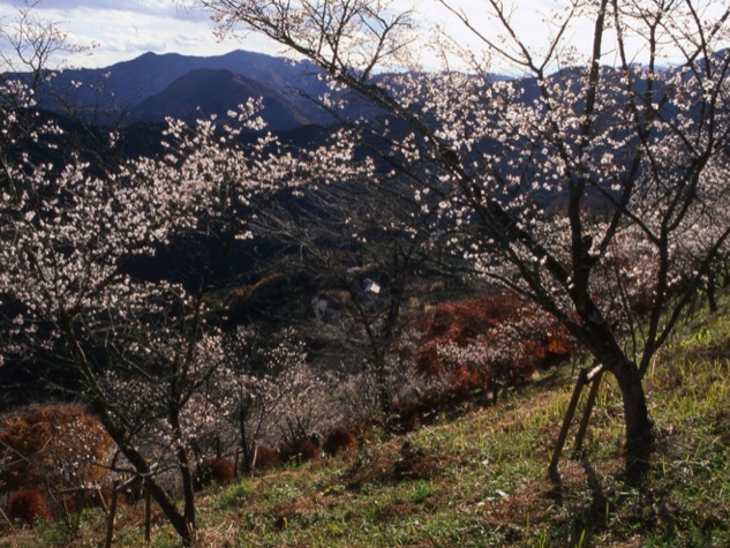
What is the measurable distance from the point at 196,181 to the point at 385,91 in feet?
18.5

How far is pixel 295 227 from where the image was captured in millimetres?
14379

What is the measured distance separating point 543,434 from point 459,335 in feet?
72.0

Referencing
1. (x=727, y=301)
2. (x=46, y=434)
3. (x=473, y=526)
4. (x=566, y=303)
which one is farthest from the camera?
(x=46, y=434)

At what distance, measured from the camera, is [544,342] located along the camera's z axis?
2308 cm

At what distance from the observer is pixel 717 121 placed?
22.2 ft

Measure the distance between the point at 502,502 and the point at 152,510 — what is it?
784 centimetres

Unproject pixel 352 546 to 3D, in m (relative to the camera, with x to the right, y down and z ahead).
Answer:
(-0.10, 2.18, 5.08)

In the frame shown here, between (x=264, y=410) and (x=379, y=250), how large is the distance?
8845mm

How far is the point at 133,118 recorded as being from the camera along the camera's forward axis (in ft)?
34.8

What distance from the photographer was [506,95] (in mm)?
6062

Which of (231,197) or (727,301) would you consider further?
(727,301)

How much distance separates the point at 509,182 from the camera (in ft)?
19.2

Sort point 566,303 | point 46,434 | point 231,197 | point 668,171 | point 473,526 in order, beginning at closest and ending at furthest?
point 473,526, point 668,171, point 231,197, point 566,303, point 46,434

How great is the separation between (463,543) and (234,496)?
21.6 ft

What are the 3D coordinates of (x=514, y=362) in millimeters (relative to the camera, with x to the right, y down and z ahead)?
(4724, 2797, 19950)

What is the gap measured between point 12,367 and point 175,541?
1589 inches

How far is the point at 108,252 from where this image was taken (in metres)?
10.1

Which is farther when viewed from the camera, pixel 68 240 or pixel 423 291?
pixel 423 291

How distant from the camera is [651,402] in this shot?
6566 mm

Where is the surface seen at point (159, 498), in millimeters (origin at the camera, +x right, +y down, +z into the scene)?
(-2382, 2610, 7341)

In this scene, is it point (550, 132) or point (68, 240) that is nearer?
point (550, 132)

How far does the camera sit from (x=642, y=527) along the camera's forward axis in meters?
4.08
